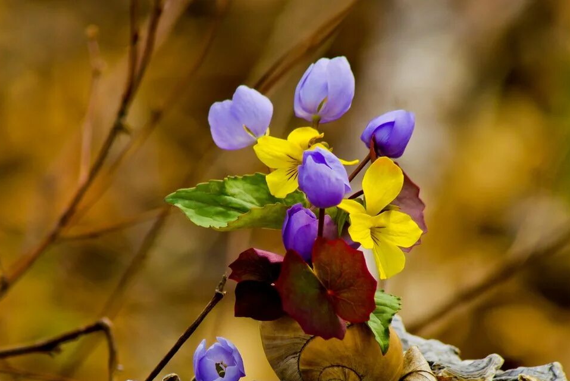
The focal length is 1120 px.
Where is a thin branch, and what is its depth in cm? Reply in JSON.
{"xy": [91, 101], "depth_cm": 40.6}
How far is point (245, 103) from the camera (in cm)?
26.4
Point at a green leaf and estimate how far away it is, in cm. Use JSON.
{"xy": [234, 203], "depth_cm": 27.2}
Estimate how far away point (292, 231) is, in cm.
26.1
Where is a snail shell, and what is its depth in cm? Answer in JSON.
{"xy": [333, 359], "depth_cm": 26.3}
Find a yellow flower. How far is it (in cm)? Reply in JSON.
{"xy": [381, 222], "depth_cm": 26.1}
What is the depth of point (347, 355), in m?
0.262
